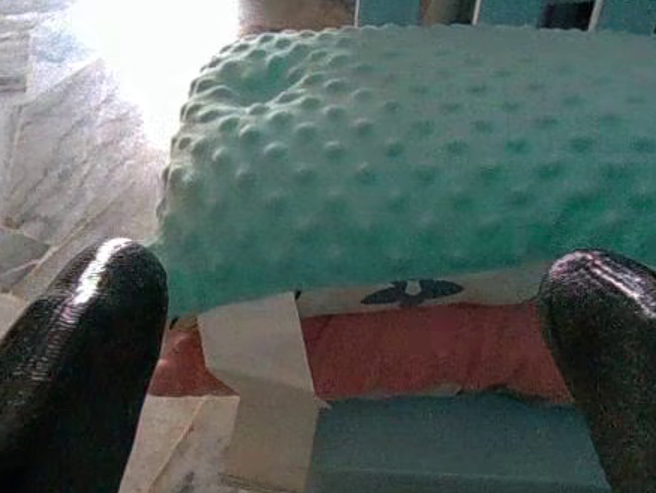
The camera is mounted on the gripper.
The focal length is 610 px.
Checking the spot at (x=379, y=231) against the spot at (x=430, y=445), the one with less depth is the spot at (x=379, y=231).
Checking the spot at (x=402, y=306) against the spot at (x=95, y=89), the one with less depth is the spot at (x=402, y=306).
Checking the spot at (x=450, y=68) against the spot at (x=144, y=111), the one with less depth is the spot at (x=450, y=68).
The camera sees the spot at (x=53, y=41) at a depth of 1.33 m.
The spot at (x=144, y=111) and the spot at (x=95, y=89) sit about 0.14 m from each other.
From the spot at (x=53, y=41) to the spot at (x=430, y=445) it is 1.31 m.
